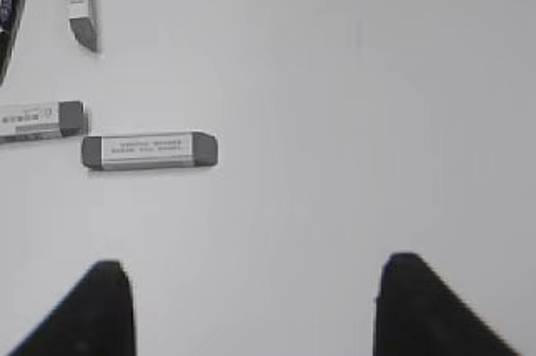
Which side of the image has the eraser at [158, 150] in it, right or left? left
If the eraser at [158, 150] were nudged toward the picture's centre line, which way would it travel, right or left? right
